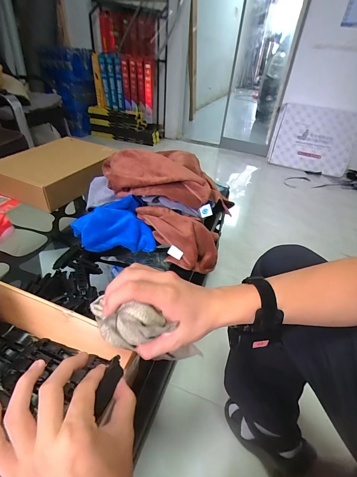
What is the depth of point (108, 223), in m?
0.562
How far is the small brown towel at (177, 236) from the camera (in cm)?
61.8
